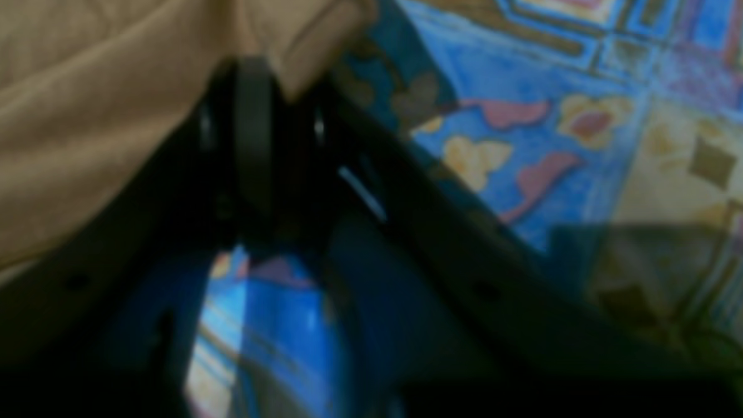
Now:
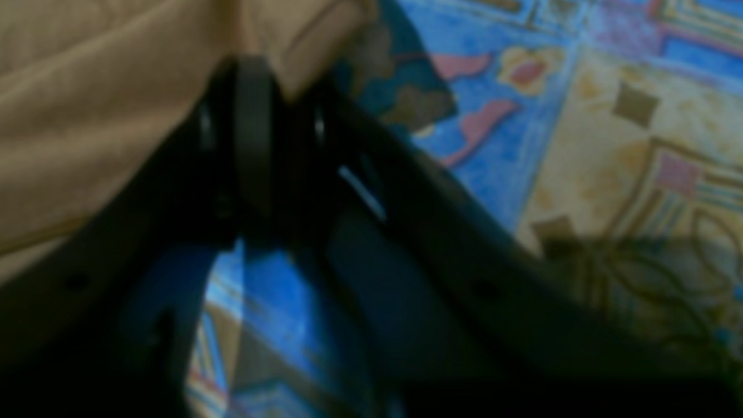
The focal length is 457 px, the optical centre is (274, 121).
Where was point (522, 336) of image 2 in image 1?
on the gripper
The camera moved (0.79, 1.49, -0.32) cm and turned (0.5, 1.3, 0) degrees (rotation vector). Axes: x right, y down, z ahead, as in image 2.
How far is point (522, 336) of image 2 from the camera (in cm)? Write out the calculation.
Same point in image 1: it moves with the camera, so can't triangulate
Estimated depth: about 4.9 cm
